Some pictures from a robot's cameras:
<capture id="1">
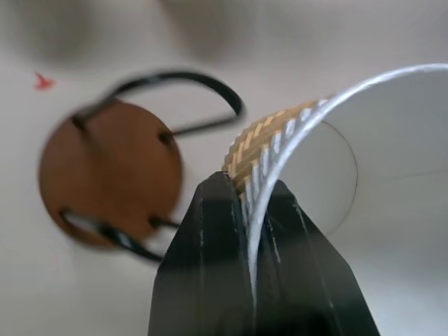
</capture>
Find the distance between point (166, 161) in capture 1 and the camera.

296 mm

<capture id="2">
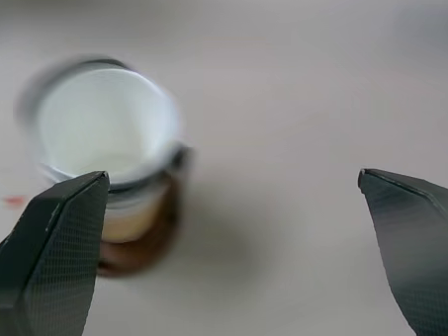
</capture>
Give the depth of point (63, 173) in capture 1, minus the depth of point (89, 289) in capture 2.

173 mm

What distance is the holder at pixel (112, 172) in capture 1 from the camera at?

274 mm

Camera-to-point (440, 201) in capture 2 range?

78 mm

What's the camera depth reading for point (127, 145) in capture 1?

280 mm

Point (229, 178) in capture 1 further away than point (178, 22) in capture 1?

nope

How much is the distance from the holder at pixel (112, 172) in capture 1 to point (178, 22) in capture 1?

141 mm

